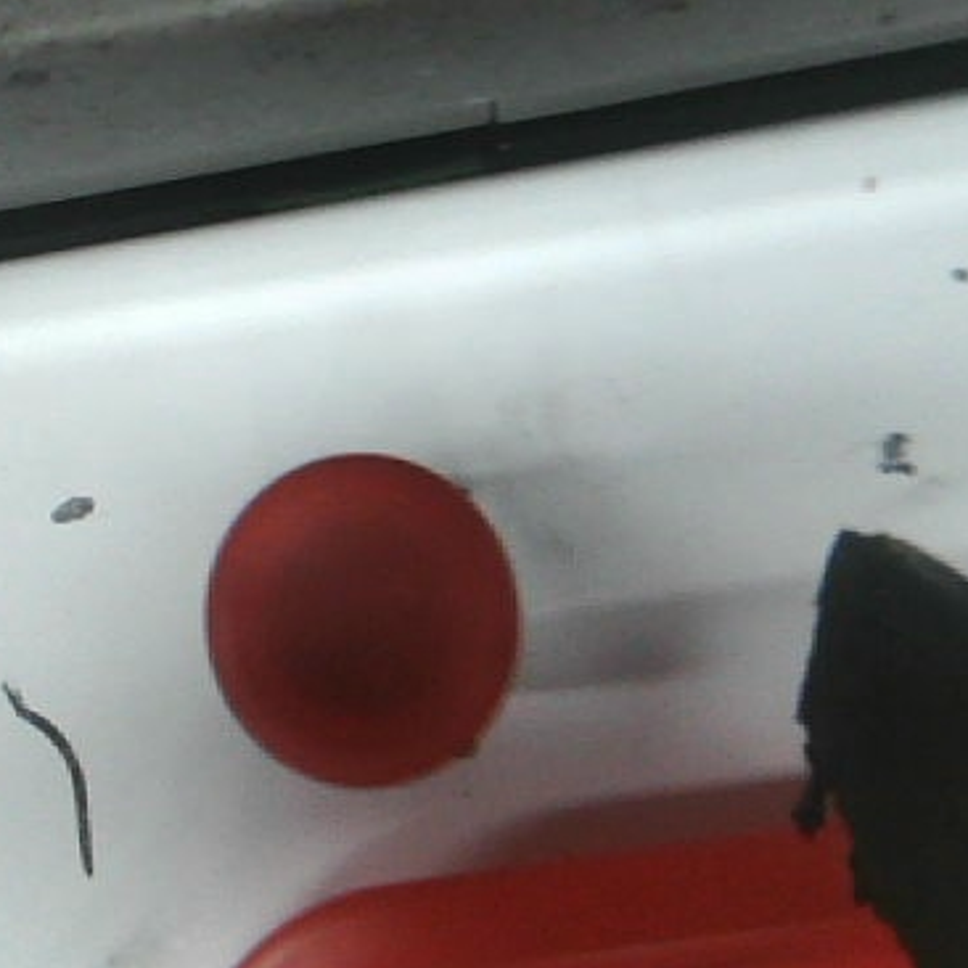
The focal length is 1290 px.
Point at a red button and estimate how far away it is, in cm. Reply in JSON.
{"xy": [363, 604], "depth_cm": 15.8}
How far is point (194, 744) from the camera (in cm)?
22.7
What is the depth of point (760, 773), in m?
0.21
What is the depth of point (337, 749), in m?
0.15
